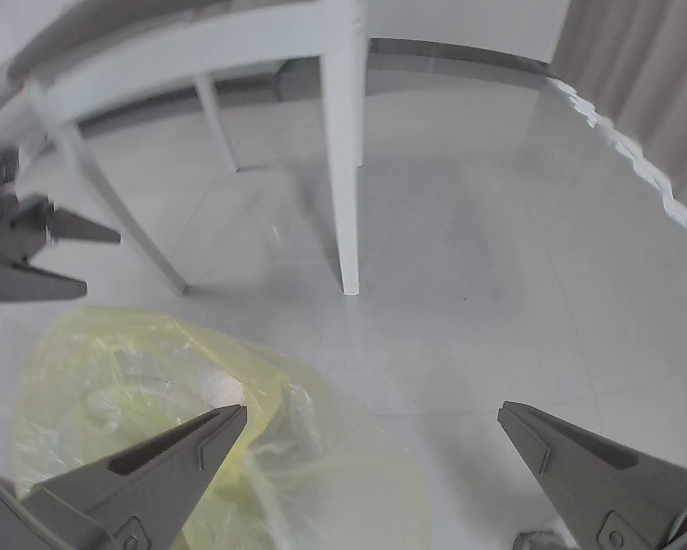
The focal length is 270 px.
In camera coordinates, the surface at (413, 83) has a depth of 1036 mm.
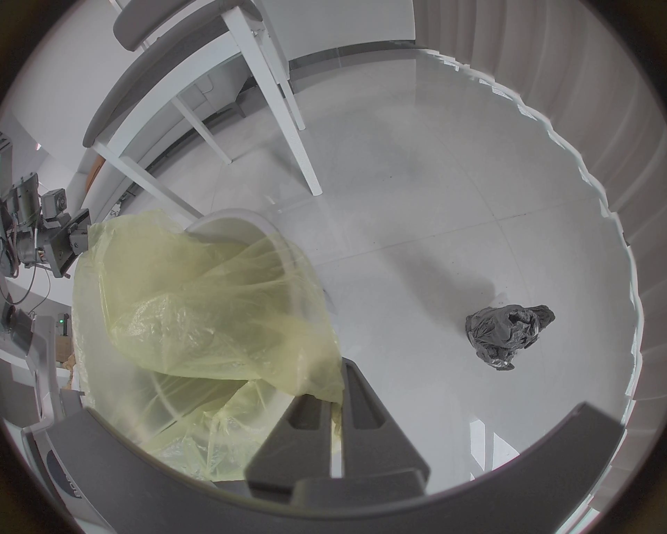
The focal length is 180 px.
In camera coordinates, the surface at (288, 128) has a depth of 271 mm.
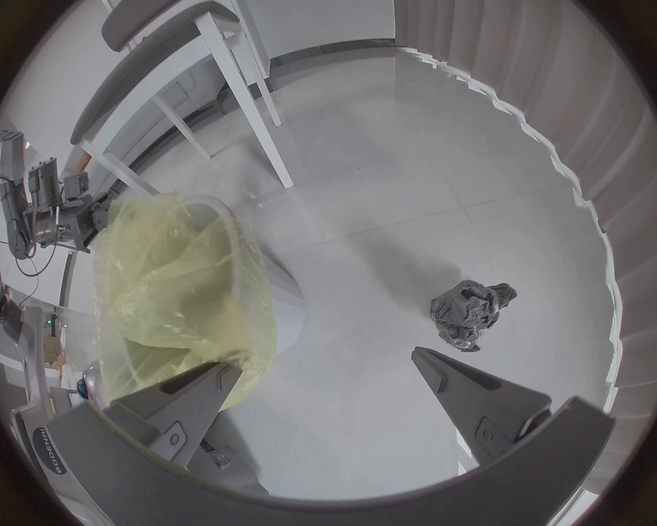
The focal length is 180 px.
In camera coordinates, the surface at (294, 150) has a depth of 508 mm.
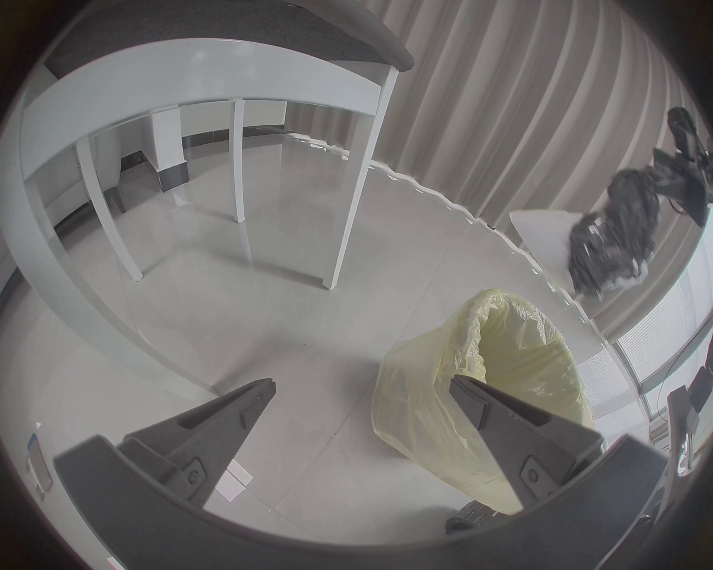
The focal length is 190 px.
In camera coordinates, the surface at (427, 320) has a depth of 472 mm.
